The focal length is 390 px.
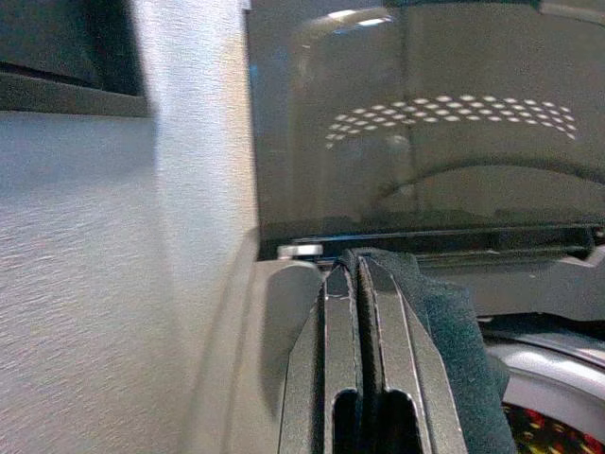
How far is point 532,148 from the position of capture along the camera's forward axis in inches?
16.53

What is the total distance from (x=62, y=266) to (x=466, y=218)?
15.87 inches

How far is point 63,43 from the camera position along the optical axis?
14.70 inches

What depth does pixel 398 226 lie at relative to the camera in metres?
0.43

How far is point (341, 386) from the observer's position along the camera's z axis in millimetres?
68

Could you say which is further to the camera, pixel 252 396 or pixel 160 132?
pixel 160 132

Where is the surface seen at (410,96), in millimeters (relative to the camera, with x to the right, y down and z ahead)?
(106, -134, 396)

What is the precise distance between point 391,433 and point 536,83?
0.44m

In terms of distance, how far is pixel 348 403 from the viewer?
6.9 cm

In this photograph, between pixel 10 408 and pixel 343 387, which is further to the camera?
pixel 10 408

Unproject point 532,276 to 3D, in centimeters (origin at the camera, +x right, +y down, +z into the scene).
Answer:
(24.5, 5.5, 41.6)

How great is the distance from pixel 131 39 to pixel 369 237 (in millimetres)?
357

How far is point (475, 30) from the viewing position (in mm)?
379

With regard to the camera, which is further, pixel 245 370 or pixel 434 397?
pixel 245 370

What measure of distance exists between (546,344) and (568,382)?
4.4cm

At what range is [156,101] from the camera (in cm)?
51.2

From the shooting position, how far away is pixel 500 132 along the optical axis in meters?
0.41

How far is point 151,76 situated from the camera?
495 millimetres

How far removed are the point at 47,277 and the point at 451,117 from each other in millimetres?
400

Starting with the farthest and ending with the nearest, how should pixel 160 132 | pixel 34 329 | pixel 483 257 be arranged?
pixel 160 132
pixel 483 257
pixel 34 329

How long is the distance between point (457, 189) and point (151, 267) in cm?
38.6

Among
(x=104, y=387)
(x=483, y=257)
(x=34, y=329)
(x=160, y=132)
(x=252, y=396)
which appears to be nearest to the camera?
(x=252, y=396)

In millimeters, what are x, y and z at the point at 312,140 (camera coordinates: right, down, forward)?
(5, -89, 399)
